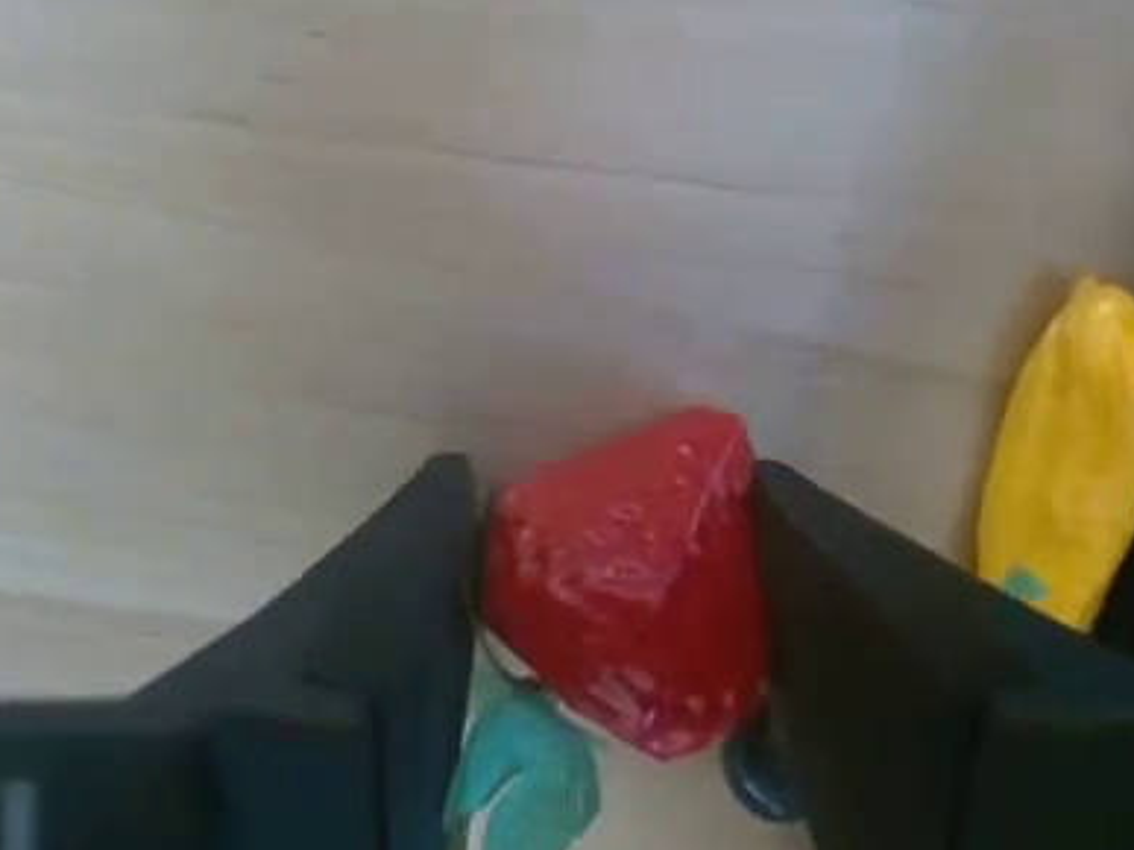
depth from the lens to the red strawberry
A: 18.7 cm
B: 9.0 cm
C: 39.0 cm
B: 9.0 cm
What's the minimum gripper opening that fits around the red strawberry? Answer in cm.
2.7 cm
